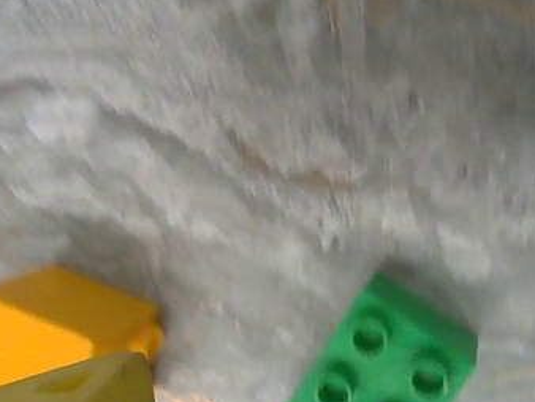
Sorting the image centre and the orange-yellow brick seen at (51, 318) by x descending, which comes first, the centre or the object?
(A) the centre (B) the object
(A)
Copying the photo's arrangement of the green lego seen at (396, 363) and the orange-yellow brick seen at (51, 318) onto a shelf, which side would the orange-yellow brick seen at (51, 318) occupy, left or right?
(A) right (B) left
(B)
